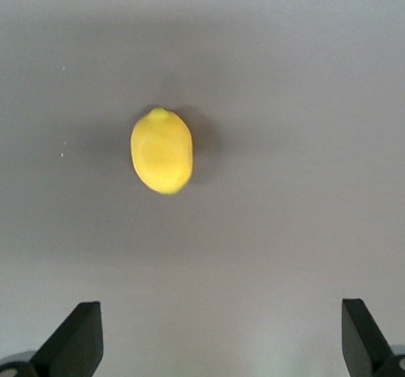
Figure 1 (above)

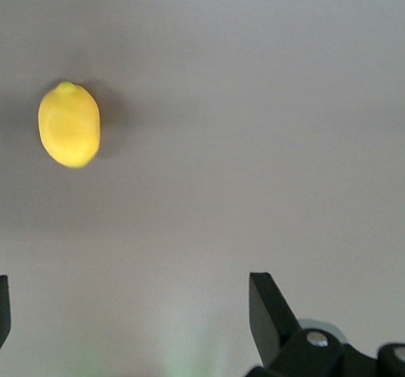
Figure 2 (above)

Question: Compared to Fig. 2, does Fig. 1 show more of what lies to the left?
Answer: yes

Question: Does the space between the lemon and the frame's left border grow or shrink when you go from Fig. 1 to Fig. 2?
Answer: shrink

